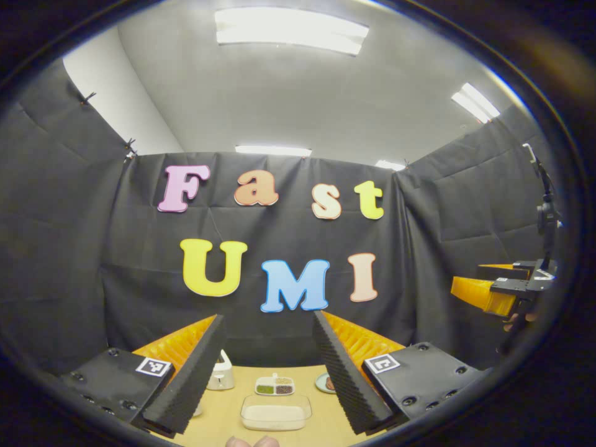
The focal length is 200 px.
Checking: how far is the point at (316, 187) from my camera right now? About 119.4 centimeters from the camera.
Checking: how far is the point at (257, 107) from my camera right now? About 224.5 centimeters from the camera.
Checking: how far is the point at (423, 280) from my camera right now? About 84.5 centimeters from the camera.
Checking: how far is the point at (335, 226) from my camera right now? About 113.0 centimeters from the camera.
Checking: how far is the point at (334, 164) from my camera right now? About 129.9 centimeters from the camera.
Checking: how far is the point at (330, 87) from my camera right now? About 192.9 centimeters from the camera.
